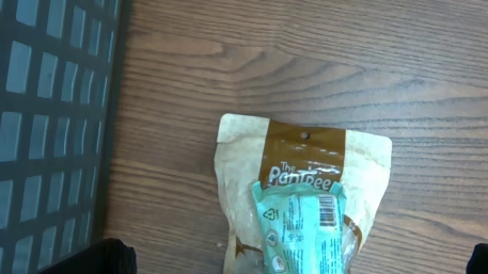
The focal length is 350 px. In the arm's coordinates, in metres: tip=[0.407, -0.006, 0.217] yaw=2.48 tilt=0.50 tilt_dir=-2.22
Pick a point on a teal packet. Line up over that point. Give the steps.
Teal packet: pixel (299, 209)
Where the gripper would land: (297, 189)
Error right in the image ≈ 0.002 m
Error up in the image ≈ -0.015 m
Image right, in the arm's axes = (cos(yaw), sin(yaw)) = (cos(2.48), sin(2.48)) = (-0.789, 0.614)
Image up, in the arm's axes = (-sin(yaw), cos(yaw)) = (-0.614, -0.789)
Move = error right * image right + error up * image up = 0.002 * (-0.789, 0.614) + (-0.015) * (-0.614, -0.789) = (0.008, 0.013) m
New position = tip + move = (0.407, -0.006) + (0.008, 0.013) = (0.415, 0.007) m
Length of the move = sqrt(0.008^2 + 0.013^2) = 0.015 m
Lined up before the move (within 0.02 m)? 0.015 < 0.02, so yes
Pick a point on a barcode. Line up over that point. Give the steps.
Barcode: pixel (328, 206)
Where the gripper would land: (297, 189)
Error right in the image ≈ 0.025 m
Error up in the image ≈ -0.014 m
Image right, in the arm's axes = (cos(yaw), sin(yaw)) = (cos(2.48), sin(2.48)) = (-0.789, 0.614)
Image up, in the arm's axes = (-sin(yaw), cos(yaw)) = (-0.614, -0.789)
Move = error right * image right + error up * image up = 0.025 * (-0.789, 0.614) + (-0.014) * (-0.614, -0.789) = (-0.011, 0.026) m
New position = tip + move = (0.407, -0.006) + (-0.011, 0.026) = (0.396, 0.020) m
Length of the move = sqrt((-0.011)^2 + 0.026^2) = 0.028 m
Lined up before the move (within 0.02 m)? 0.028 >= 0.02, so no
